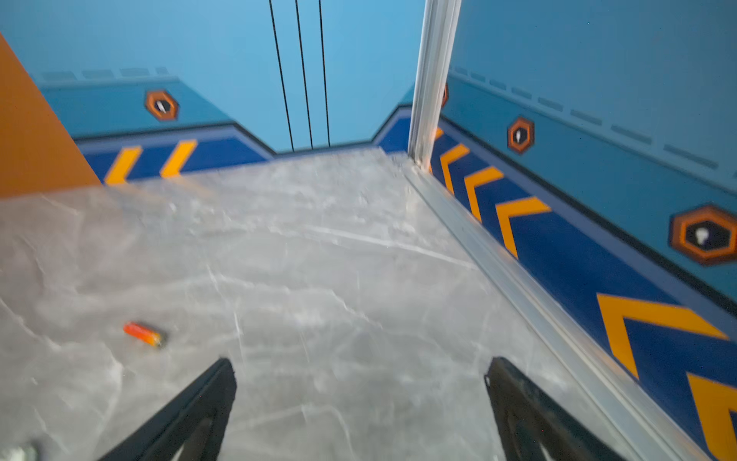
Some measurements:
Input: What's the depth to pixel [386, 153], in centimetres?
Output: 58 cm from the camera.
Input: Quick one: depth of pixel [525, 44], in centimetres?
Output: Somewhere near 32 cm.
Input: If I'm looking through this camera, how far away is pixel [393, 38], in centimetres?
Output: It's 45 cm away.
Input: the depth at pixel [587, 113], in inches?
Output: Somewhere near 11 in.
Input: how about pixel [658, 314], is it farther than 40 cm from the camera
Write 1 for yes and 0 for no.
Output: 0
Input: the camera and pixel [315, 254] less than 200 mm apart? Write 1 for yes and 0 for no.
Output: 0
